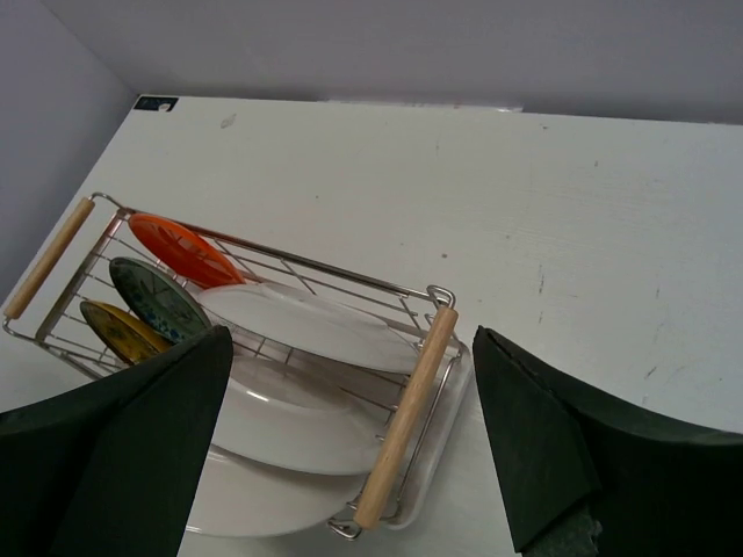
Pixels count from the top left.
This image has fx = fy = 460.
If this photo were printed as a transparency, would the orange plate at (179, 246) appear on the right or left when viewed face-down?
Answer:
right
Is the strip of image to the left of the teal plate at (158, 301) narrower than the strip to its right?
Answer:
yes
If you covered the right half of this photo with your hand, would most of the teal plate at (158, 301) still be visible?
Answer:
yes
